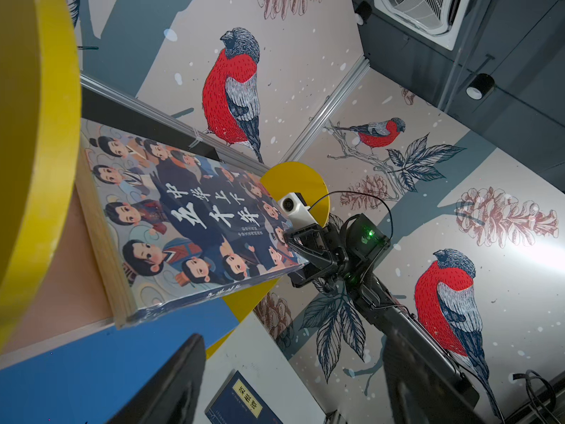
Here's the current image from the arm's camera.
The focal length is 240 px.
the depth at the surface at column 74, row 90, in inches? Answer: 3.8 inches
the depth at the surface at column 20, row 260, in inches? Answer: 3.7 inches
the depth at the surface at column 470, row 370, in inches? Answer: 27.0 inches
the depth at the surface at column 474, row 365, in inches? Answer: 26.8 inches
